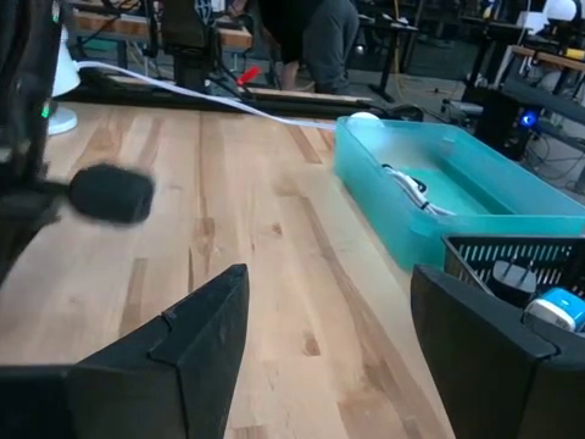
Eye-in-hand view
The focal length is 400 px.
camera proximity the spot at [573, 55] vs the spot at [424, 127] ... spot at [424, 127]
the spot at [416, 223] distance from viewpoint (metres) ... 0.337
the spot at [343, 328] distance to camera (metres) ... 0.293
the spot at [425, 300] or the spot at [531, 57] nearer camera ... spot at [425, 300]
